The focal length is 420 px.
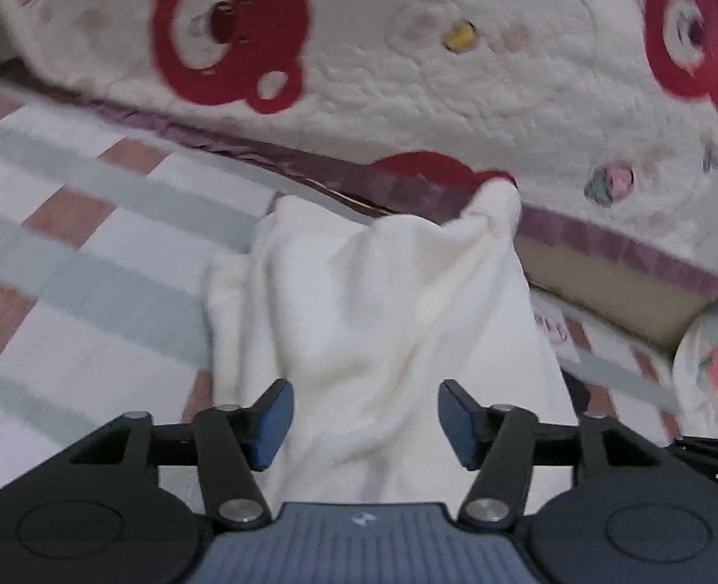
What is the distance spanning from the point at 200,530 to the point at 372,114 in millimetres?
480

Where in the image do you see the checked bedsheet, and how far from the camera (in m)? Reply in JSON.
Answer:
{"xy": [47, 257], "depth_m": 0.265}

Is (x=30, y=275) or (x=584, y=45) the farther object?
(x=584, y=45)

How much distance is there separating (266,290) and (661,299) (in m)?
0.68

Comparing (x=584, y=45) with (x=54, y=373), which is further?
(x=584, y=45)

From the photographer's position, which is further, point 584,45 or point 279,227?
point 584,45

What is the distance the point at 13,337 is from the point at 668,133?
2.445 feet

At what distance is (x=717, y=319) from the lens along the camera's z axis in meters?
0.59

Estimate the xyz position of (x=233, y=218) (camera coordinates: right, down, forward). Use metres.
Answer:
(-0.125, -0.074, 0.403)

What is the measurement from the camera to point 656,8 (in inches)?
13.50

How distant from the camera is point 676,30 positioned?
0.35 m

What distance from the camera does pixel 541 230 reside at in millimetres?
538

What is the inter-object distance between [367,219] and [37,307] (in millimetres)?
379

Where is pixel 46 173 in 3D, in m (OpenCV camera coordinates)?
(-0.313, -0.118, 0.322)

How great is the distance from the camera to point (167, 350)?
0.27 meters

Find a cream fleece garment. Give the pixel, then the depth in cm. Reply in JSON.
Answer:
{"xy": [373, 303], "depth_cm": 24.9}

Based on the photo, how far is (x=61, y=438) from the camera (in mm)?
187

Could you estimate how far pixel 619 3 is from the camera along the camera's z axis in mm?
349

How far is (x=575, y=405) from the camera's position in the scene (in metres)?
0.42
